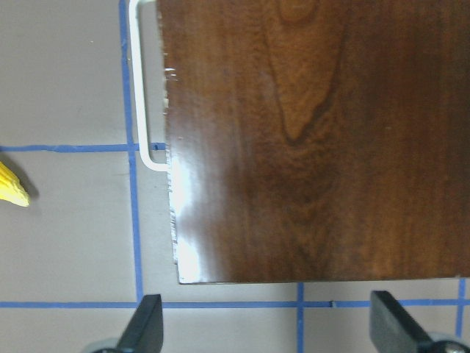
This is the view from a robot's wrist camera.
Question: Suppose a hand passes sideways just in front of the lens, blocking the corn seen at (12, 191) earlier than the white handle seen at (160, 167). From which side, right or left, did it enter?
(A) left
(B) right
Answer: A

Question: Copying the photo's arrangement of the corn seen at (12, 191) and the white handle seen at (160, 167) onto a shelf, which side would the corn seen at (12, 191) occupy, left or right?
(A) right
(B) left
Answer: B

